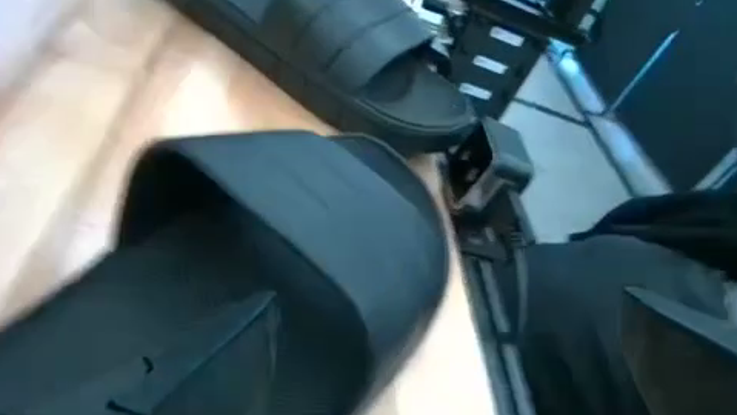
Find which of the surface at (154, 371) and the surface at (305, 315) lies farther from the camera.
The surface at (305, 315).

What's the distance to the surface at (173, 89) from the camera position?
Around 0.287 m.

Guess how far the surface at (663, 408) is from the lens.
Around 0.086 m.

